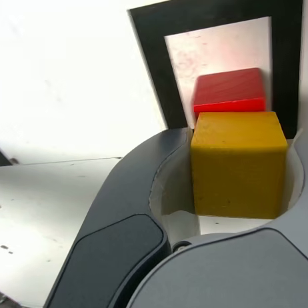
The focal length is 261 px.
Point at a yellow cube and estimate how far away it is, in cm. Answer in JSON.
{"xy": [238, 162], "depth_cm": 10.6}
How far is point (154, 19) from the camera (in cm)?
15.2
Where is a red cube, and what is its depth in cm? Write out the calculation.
Location: (229, 91)
Edges: (193, 98), (264, 88)
Size in pixels = sqrt((264 - 193)^2 + (98 - 88)^2) = 72 px
Actual size ≈ 3.9 cm
Depth = focal length * actual size / size in pixels = 261 * 3.9 / 72 = 14.1 cm
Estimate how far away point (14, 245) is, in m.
0.382
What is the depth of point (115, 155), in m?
0.231
